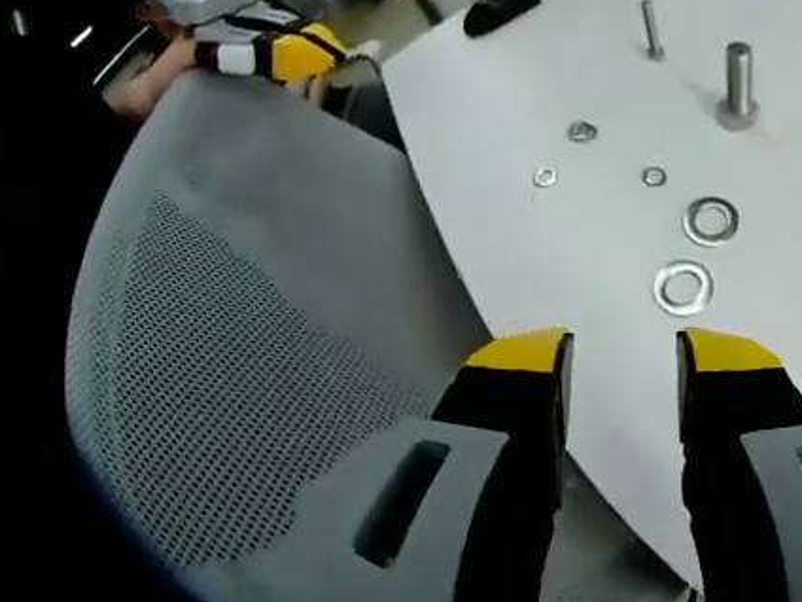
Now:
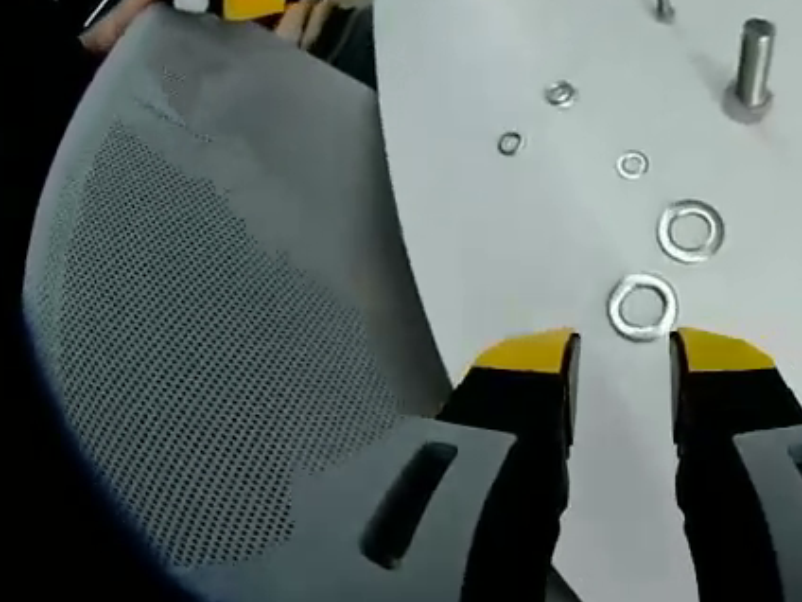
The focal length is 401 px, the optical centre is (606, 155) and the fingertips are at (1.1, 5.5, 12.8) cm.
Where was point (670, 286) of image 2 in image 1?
[702, 267]
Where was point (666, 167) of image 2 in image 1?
[681, 175]
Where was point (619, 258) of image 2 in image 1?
[655, 252]
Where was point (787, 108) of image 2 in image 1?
[775, 114]
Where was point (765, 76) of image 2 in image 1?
[749, 90]
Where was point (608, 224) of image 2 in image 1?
[641, 227]
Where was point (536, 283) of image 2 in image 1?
[588, 284]
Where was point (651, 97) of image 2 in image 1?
[657, 122]
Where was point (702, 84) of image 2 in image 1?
[697, 104]
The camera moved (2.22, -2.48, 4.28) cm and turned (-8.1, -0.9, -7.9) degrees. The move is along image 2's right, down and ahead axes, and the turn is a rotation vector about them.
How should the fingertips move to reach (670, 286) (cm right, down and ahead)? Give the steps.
Same point in image 1: (702, 267)
Lens distortion: small
Corrected for the turn = (702, 267) rotated by (8.1, 0.9, 7.9) degrees = (694, 220)
Parallax in y = 220 - 286 = -66 px
Pixels from centre = 220 - 155 = 65 px
Depth = (focal length * move down - pixels from centre * move ahead) / parallax = (401 * (-2.48) - 65 * 4.28) / (-66) = (-994.48 - 278.2) / (-66) = -1272.68 / (-66) = 19.3 cm
Right of the camera: about 3.2 cm
Down from the camera: about 6.6 cm
From the fingertips = (right, down, depth) - fingertips = (3.2, 6.6, 19.3) - (1.1, 5.5, 12.8) = (2.1, 1.1, 6.5) cm
If I closed now, would that point be between the fingertips? no
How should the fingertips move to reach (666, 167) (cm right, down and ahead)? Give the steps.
Same point in image 1: (681, 175)
Lens distortion: small
Corrected for the turn = (681, 175) rotated by (8.1, 0.9, 7.9) degrees = (688, 129)
Parallax in y = 129 - 167 = -38 px
Pixels from centre = 129 - 155 = -26 px
Depth = (focal length * move down - pixels from centre * move ahead) / parallax = (401 * (-2.48) - (-26) * 4.28) / (-38) = (-994.48 - (-111.28)) / (-38) = -883.2 / (-38) = 23.2 cm
Right of the camera = (x - centre x) * depth / focal length = (666 - 606) * 23.2 / 401 = 3.5 cm
Down from the camera = (y - centre y) * depth / focal length = (167 - 155) * 23.2 / 401 = 0.7 cm
From the fingertips = (right, down, depth) - fingertips = (3.5, 0.7, 23.2) - (1.1, 5.5, 12.8) = (2.4, -4.8, 10.4) cm
If I closed now, would that point be between the fingertips? no
